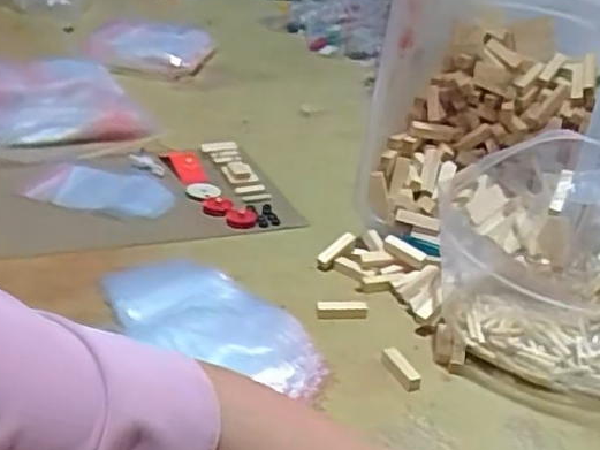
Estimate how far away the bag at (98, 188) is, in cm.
72.2
